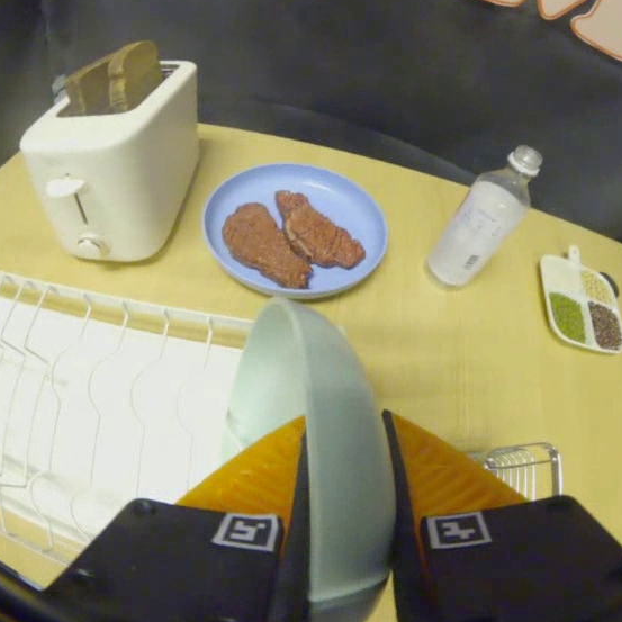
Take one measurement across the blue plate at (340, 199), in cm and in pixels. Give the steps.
Physical size ≈ 21.2 cm
Edges: (203, 216), (386, 245)
Size in the image = √((386 − 203)² + (245 − 216)²) = 185 px
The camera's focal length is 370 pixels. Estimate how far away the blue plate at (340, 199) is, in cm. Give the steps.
Depth = focal length × physical size / size in the image = 370 × 21.2 / 185 = 42.4 cm
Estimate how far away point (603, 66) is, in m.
0.41
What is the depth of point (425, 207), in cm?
50.8
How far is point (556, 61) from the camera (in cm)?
42.9
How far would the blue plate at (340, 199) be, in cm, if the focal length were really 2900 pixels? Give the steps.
Depth = focal length × physical size / size in the image = 2900 × 21.2 / 185 = 332.3 cm
